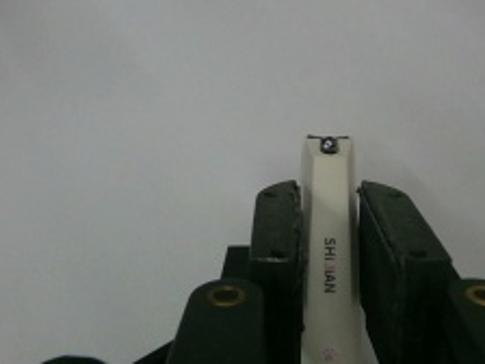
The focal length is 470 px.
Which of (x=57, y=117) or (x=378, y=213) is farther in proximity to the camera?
(x=57, y=117)

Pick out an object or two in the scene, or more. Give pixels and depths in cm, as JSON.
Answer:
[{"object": "slim white nail clipper", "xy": [327, 280], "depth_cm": 8.7}]

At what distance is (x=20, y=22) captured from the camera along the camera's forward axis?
197 mm

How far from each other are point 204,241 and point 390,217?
68mm

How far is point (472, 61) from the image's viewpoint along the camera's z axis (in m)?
0.149

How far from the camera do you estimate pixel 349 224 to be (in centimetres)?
9.4

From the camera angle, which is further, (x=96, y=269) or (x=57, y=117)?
(x=57, y=117)

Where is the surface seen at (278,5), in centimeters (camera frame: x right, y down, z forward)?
(1.4, -6.6, 17.6)

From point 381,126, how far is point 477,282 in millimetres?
82

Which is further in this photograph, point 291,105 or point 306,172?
point 291,105

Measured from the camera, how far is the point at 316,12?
0.562 feet

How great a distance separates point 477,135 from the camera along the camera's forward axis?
5.38 inches

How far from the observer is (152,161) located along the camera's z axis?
0.508 ft

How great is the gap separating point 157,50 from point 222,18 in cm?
2.7

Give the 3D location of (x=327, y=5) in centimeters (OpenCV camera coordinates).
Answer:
(3.2, -6.5, 17.2)

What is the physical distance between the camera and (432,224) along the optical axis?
12.7 centimetres

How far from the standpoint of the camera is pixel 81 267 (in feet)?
0.468

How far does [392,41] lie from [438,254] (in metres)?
0.108
